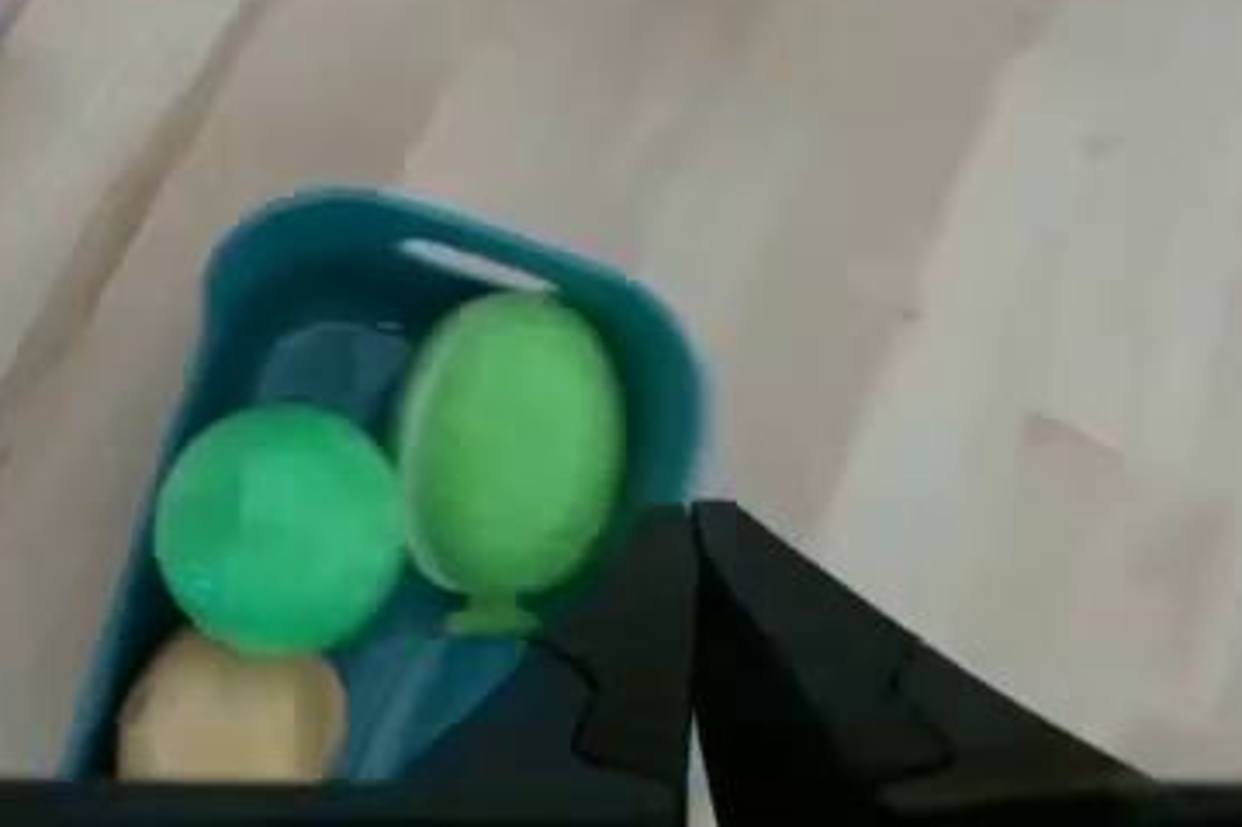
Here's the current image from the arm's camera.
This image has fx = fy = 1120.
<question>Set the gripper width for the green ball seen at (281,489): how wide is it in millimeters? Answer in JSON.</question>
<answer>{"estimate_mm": 45}</answer>
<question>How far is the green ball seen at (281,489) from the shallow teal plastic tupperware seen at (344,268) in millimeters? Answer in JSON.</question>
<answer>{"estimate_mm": 51}</answer>
